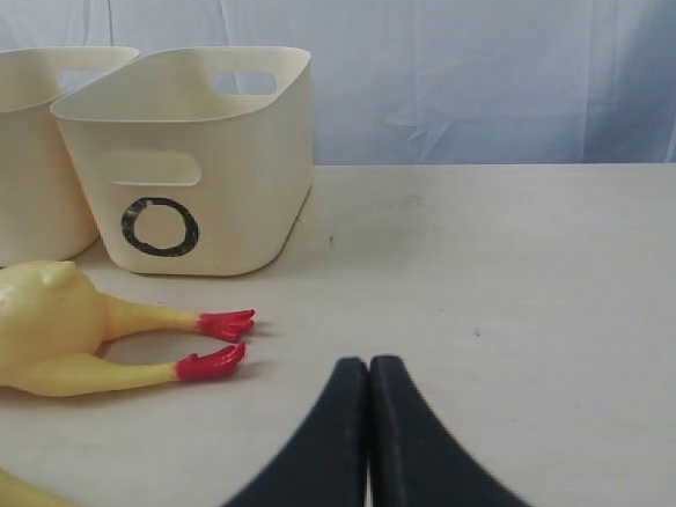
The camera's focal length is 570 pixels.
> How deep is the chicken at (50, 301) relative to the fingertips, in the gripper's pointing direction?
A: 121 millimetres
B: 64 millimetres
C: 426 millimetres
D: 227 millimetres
D
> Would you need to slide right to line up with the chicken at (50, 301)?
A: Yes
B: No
B
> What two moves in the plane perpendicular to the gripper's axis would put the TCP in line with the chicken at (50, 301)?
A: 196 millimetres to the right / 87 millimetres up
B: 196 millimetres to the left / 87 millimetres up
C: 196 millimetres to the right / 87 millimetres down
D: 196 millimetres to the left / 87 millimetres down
D
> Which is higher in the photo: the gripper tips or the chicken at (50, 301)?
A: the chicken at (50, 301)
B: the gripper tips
A
